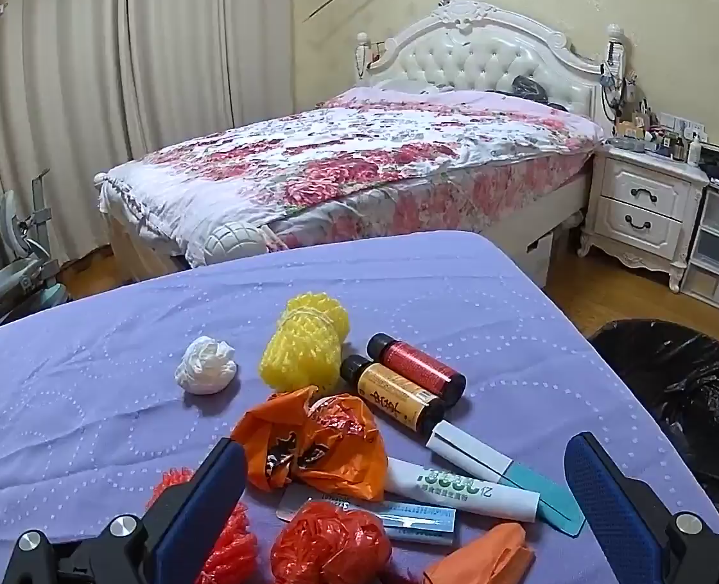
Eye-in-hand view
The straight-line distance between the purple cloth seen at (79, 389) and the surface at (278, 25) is 329.6 centimetres.
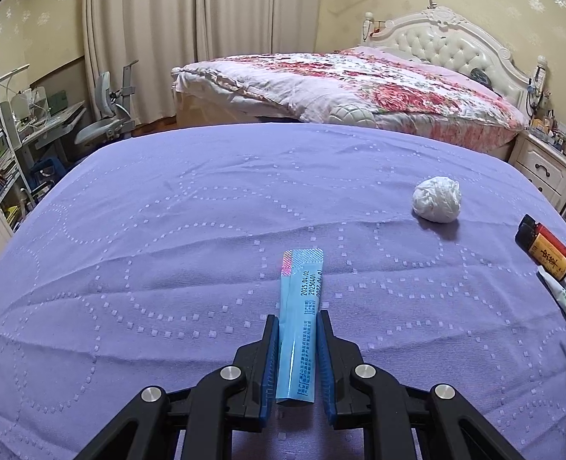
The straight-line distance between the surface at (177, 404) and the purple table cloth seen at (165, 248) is 13.2 centimetres.
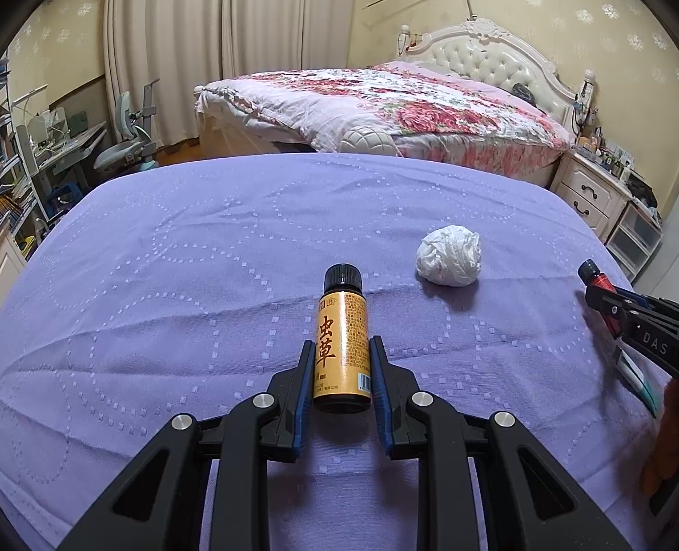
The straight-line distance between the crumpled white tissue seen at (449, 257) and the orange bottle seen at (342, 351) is 9.2 centimetres.
